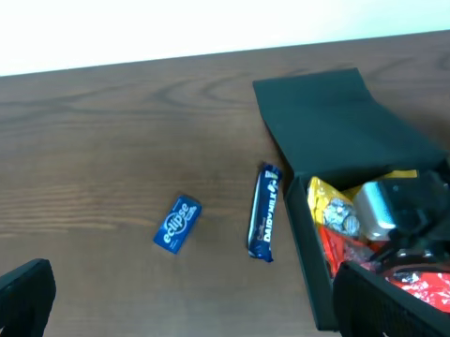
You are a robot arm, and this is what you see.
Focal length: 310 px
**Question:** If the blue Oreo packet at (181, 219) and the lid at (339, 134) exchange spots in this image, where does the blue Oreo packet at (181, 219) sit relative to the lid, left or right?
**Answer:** right

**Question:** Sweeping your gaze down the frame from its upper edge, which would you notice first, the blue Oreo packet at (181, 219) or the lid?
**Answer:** the lid

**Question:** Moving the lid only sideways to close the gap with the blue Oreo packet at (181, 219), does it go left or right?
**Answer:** left

